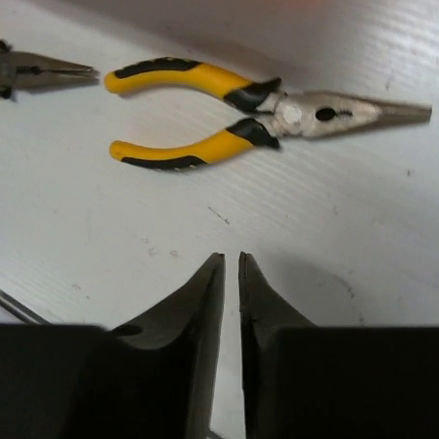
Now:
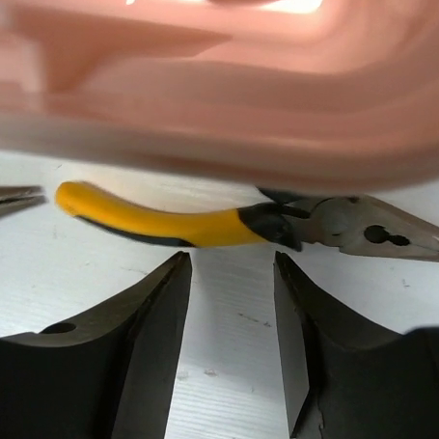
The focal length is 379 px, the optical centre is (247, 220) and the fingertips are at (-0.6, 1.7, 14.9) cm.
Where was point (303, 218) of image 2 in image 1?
[271, 116]
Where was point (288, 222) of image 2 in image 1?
[261, 124]
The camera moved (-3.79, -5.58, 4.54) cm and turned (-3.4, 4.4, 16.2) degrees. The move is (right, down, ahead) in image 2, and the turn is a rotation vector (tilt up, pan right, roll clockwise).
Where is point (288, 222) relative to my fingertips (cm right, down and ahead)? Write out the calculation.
Same point in image 1: (261, 124)
Lens distortion: small
With the camera's turn undone = (261, 124) rotated by (3.4, -4.4, -16.2) degrees = (201, 104)
Shift in y = 104 - 222 = -118 px
Pixels from centre = 104 - 220 = -116 px
Depth = (focal length * move down - pixels from centre * move ahead) / shift = (379 * (-5.58) - (-116) * 4.54) / (-118) = (-2114.82 - (-526.64)) / (-118) = -1588.18 / (-118) = 13.5 cm
Right of the camera = (x - centre x) * depth / focal length = (288 - 247) * 13.5 / 379 = 1.5 cm
Down from the camera = (y - centre y) * depth / focal length = (222 - 220) * 13.5 / 379 = 0.1 cm
Offset = (right, down, depth) - fingertips = (1.5, 0.1, 13.5) - (-0.6, 1.7, 14.9) = (2.1, -1.6, -1.4) cm
Would the fingertips close on that exact spot? no
